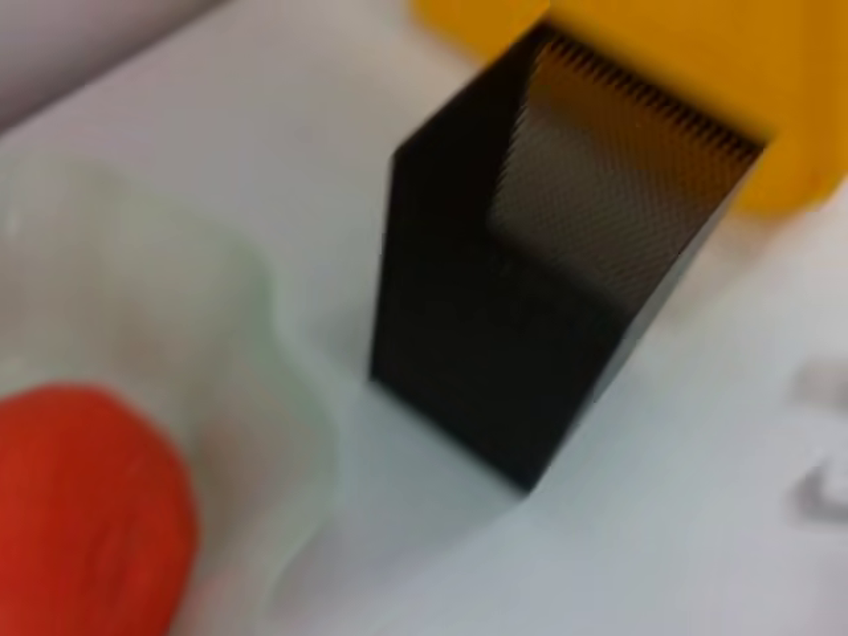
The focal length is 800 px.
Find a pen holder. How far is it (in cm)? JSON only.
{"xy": [530, 305], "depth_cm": 20.7}
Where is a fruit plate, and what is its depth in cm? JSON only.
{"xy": [252, 331], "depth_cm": 25.9}
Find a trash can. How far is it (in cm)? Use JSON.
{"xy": [742, 68], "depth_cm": 29.3}
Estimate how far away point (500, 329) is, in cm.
22.3
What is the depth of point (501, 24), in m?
0.35
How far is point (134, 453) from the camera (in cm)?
21.3
